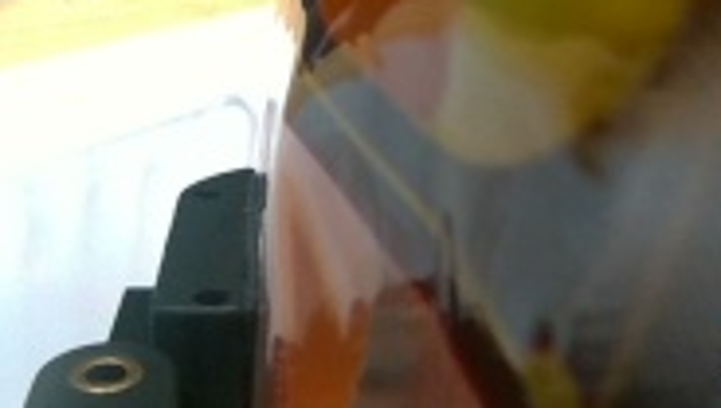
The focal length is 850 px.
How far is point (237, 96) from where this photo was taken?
1.164 feet

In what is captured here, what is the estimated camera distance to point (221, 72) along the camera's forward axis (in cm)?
36.5

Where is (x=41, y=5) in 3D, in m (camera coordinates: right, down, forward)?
(-0.150, -0.092, 0.393)

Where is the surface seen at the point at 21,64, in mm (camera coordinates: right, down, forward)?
(-137, -56, 337)

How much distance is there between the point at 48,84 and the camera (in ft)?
1.08

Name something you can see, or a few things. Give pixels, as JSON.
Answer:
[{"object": "bag", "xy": [480, 272]}]

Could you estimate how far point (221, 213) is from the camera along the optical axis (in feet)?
0.34

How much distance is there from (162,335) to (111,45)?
302 millimetres

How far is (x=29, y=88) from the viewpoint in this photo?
32.6 centimetres

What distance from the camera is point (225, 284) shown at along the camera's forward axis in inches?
3.43

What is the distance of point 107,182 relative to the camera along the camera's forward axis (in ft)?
0.98

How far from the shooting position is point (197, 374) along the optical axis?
0.269 ft
